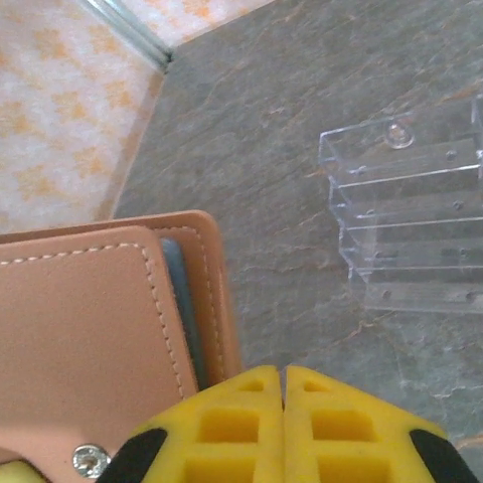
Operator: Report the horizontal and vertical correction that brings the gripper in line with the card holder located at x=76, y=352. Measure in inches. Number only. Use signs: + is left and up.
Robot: [1.8, 0.6]
